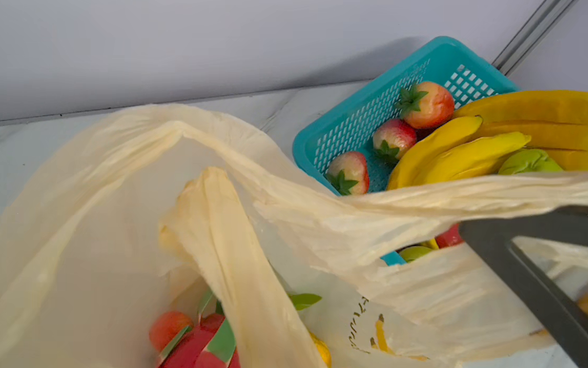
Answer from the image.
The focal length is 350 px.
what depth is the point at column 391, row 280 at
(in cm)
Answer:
About 16.4 cm.
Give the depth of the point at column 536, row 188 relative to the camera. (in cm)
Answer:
11.8 cm or so.
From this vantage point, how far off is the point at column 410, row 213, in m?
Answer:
About 0.122 m from the camera.
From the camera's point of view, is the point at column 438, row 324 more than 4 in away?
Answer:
Yes.
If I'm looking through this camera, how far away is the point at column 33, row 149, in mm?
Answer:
Around 418 mm.
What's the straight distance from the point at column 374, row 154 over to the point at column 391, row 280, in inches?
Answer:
They're about 15.2 in apart.
